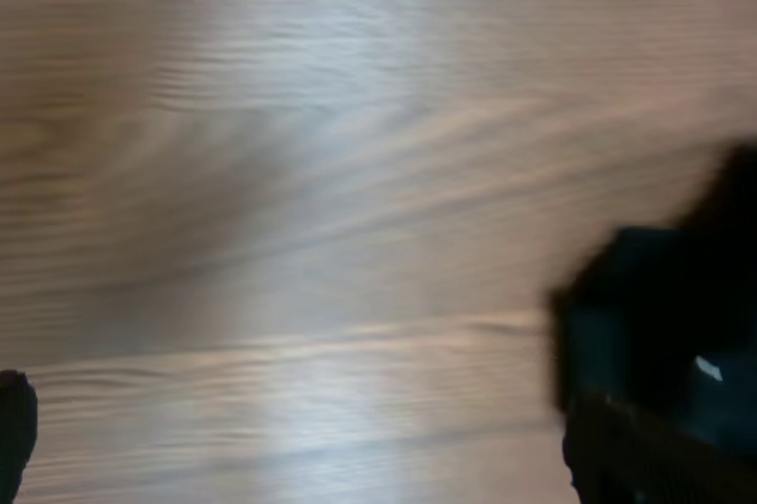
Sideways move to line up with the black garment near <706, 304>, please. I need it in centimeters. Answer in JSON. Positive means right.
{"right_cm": 22.3}
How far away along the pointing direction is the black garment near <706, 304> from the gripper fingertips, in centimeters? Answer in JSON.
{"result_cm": 18.0}
